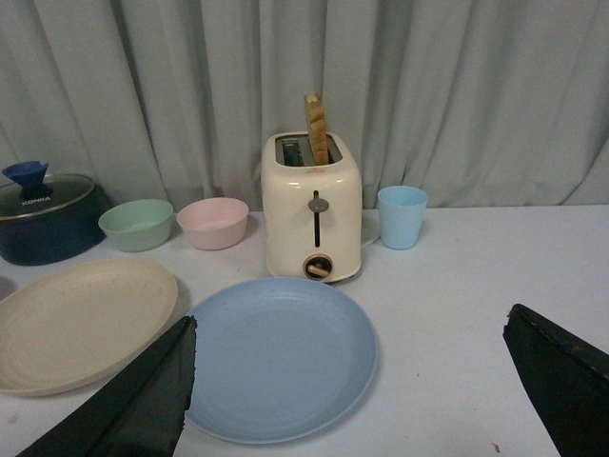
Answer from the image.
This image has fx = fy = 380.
Give the fingertip-relative position of the blue plate @ (277, 357), gripper frame.
left 3.9 cm / down 25.7 cm / forward 21.6 cm
